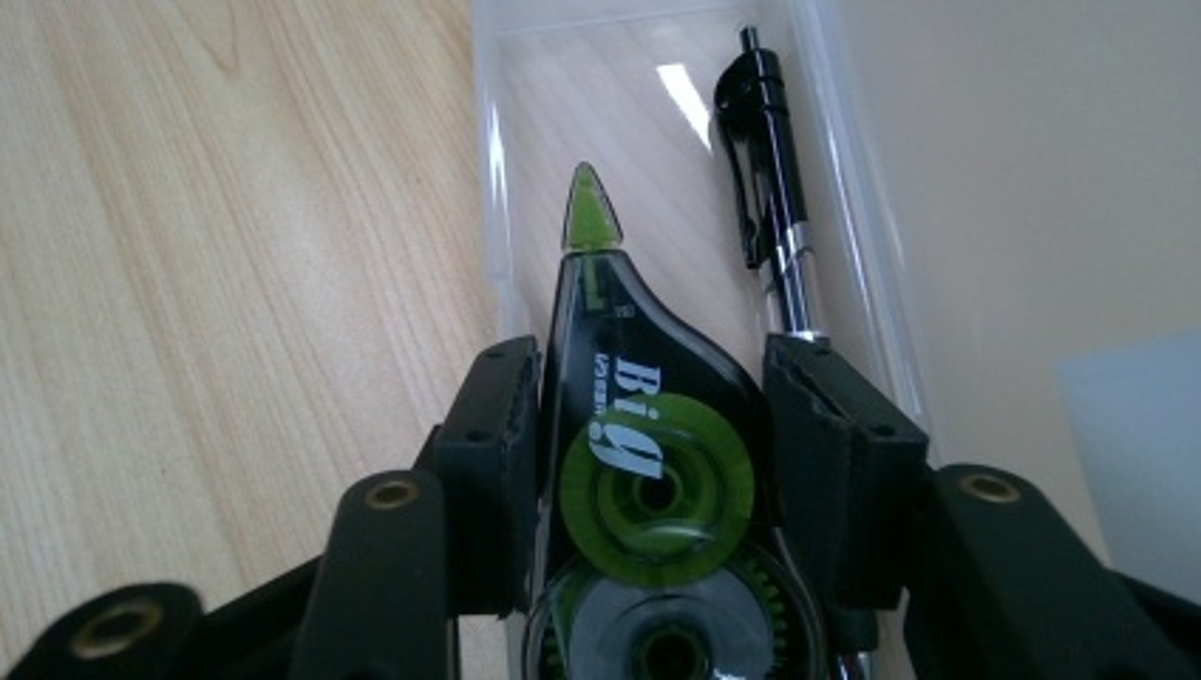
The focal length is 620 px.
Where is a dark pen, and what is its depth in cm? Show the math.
Position in the image: (749, 94)
Endpoints: (737, 192), (801, 180)
Apparent span = sqrt((801 - 737)^2 + (192 - 180)^2) = 65 px
Actual span: about 1.4 cm
Depth = focal length * actual span / apparent span = 620 * 1.4 / 65 = 13.4 cm
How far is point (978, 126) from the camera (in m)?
0.143
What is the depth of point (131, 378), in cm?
13.9
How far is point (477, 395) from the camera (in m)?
0.082
